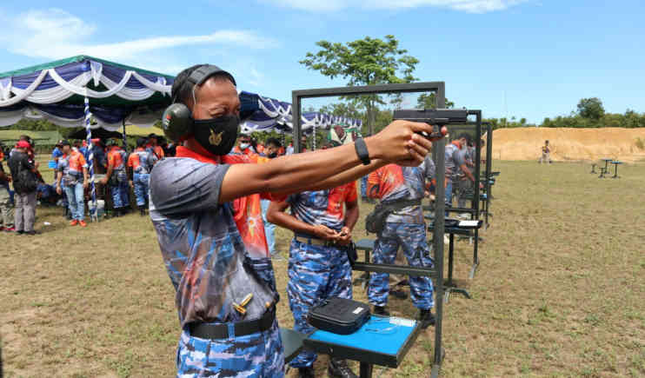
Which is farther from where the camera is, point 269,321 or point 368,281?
point 368,281

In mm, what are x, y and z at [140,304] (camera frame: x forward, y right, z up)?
(5320, -2448, -1554)

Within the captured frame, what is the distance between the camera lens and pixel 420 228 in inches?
166

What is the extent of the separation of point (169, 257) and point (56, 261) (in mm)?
7172

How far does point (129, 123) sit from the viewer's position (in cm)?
1537

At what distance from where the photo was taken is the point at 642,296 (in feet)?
17.7

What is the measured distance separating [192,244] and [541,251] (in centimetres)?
787

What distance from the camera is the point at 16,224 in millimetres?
8984

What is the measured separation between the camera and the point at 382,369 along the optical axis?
12.5 ft

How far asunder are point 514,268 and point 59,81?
10470 millimetres

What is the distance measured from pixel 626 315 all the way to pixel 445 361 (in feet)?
8.82

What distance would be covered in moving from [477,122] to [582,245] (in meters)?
4.15

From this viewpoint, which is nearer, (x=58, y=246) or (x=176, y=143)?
(x=176, y=143)

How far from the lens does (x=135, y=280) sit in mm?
6230

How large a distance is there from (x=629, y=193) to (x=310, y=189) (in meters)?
18.2

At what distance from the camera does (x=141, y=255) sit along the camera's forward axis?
748 cm

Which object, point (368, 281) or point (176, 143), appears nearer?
point (176, 143)

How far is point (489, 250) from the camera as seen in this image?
7.73 m

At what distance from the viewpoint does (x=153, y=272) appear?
660 cm

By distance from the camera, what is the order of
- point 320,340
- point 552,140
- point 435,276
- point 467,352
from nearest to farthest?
point 320,340, point 435,276, point 467,352, point 552,140

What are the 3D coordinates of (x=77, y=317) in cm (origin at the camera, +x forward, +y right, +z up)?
(494, -305, -161)

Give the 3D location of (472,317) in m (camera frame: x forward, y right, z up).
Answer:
(4.87, 1.85, -1.58)

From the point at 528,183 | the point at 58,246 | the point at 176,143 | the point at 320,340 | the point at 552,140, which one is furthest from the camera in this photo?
the point at 552,140
